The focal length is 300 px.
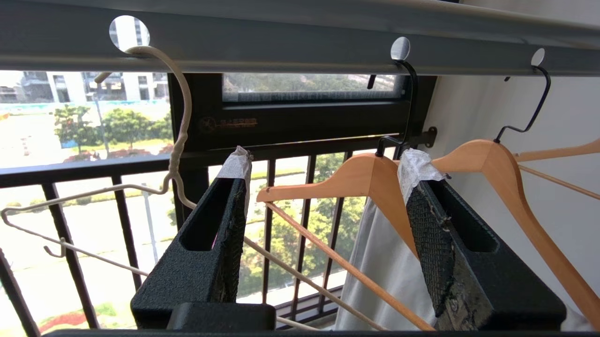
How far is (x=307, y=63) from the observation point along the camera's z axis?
0.784 ft

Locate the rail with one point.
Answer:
(300, 46)

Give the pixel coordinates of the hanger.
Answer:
[178,141]
